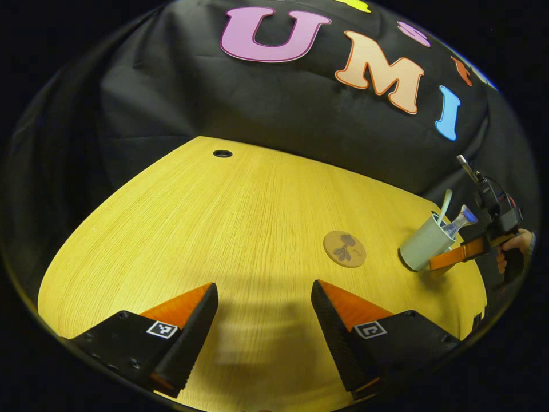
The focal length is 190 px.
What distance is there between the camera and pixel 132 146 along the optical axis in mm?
485

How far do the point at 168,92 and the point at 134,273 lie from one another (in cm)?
59.6

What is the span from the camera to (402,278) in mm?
257

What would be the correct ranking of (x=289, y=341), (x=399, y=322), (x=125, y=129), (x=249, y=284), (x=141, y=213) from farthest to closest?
(x=125, y=129)
(x=141, y=213)
(x=249, y=284)
(x=289, y=341)
(x=399, y=322)

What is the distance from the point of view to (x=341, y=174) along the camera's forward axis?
1.915 ft

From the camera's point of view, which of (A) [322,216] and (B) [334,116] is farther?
(B) [334,116]

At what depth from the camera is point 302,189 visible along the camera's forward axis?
42.8cm

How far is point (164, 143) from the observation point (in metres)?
0.52

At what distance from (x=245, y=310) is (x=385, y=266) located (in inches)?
10.30

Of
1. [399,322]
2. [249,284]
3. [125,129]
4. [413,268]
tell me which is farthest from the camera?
[125,129]

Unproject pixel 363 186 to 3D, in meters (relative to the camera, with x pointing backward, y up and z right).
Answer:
(-0.553, 0.073, 0.294)

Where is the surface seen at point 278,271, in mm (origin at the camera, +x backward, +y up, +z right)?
(-230, -99, 5)

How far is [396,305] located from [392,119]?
0.63m

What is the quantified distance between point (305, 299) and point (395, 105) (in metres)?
0.70

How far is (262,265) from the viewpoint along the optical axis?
0.758ft

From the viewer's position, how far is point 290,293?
0.20 meters

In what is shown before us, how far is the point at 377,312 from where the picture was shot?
0.276ft

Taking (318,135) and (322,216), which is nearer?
(322,216)

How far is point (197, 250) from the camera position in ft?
0.72

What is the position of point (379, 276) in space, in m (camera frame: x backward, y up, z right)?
(-0.257, -0.135, 0.182)

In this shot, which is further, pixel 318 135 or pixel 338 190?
pixel 318 135

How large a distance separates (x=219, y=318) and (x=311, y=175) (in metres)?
0.45

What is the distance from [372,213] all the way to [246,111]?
50.0cm
